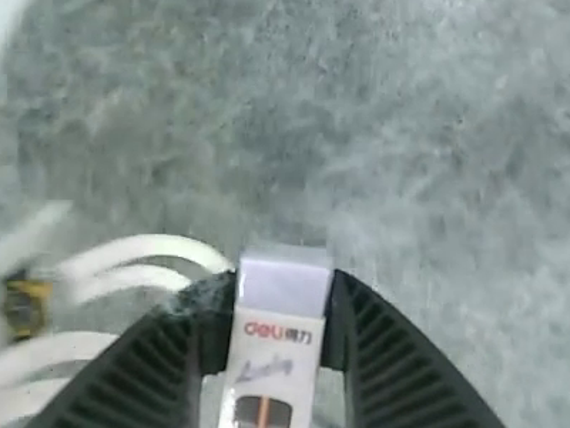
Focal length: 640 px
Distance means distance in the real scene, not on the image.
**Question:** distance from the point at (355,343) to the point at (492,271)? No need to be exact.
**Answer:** Roughly 12 cm in a straight line.

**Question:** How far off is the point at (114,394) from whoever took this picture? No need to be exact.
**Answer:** Depth: 10 cm.

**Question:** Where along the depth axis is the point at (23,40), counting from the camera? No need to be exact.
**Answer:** Close to 22 cm.

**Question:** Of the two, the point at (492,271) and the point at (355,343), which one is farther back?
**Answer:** The point at (492,271) is farther.

